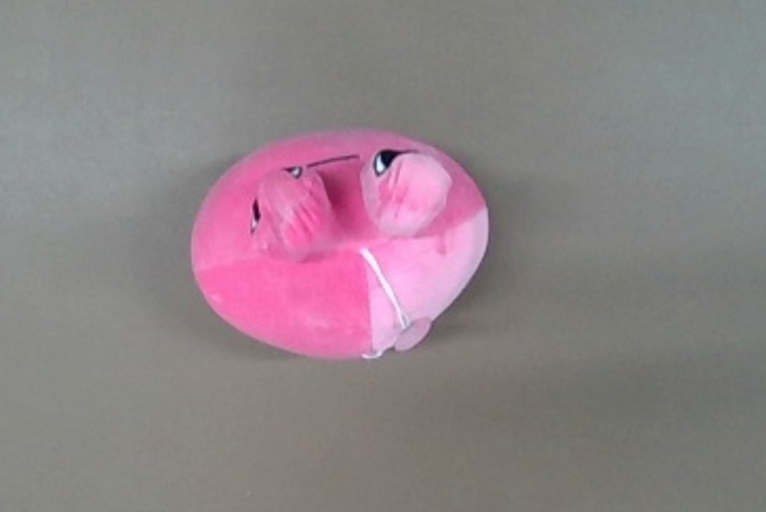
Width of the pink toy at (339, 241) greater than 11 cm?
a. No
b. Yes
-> b
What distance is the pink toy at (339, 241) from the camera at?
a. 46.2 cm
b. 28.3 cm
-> a
